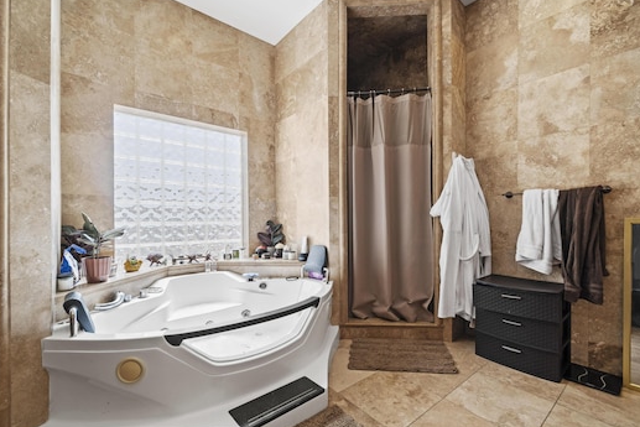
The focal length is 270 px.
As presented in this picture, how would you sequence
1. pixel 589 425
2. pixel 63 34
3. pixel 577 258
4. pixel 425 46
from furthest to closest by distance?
1. pixel 425 46
2. pixel 63 34
3. pixel 577 258
4. pixel 589 425

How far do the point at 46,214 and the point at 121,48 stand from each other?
165 cm

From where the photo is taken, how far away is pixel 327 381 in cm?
163

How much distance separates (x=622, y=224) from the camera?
1614 mm

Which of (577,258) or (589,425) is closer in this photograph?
(589,425)

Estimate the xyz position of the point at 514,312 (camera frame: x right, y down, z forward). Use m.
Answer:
(1.38, 0.70, 1.80)

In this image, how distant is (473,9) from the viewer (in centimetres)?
229

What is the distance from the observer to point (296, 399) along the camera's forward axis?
146 centimetres

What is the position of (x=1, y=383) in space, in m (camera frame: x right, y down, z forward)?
(-1.34, 0.72, 1.26)

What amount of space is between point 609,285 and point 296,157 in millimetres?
2660

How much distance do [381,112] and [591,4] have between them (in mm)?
1548

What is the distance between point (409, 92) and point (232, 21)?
189 cm

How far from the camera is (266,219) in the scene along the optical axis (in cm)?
306

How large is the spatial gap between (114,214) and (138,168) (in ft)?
1.39

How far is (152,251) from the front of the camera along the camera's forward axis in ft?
8.28

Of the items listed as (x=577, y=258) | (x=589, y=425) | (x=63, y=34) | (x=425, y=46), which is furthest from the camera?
(x=425, y=46)

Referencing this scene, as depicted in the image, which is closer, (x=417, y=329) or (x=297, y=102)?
(x=417, y=329)

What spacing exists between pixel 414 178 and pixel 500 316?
49.1 inches

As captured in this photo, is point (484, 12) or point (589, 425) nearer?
point (589, 425)

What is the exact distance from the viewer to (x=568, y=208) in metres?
1.75

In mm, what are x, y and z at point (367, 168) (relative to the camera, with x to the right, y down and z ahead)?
(459, -418, 2478)

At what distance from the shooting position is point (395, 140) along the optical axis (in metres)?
2.41

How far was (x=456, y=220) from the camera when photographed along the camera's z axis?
2.09 metres
